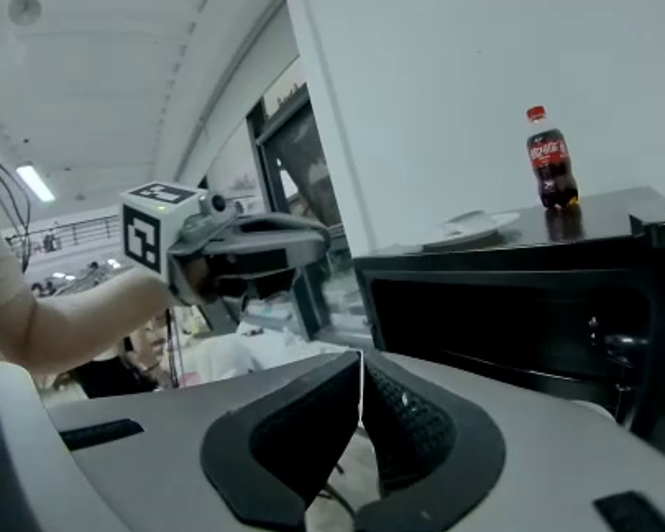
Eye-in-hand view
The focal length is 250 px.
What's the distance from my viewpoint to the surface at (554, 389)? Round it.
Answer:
21 centimetres
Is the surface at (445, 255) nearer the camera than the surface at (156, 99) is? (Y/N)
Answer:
Y
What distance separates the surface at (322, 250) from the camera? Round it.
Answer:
21 centimetres
